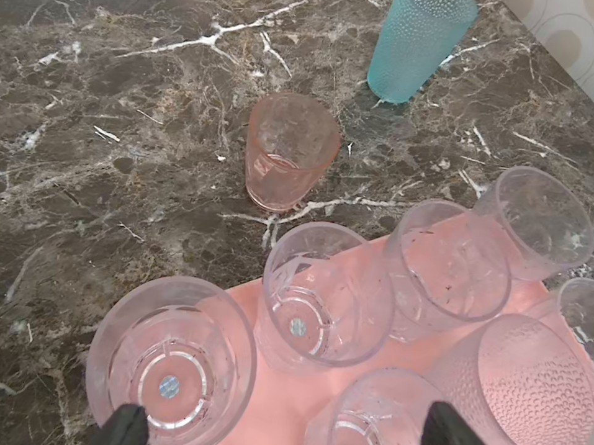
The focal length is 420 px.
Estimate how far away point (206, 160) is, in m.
0.388
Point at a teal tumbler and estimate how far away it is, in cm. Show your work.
Location: (433, 11)
Opposite edges: (386, 17), (445, 58)
Apparent size = sqrt((445 - 386)**2 + (58 - 17)**2) = 72 px
Physical size ~ 7.1 cm
Distance = focal length * physical size / apparent size = 420 * 7.1 / 72 = 41.4 cm
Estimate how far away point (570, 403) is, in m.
0.246
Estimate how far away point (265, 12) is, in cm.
51.6
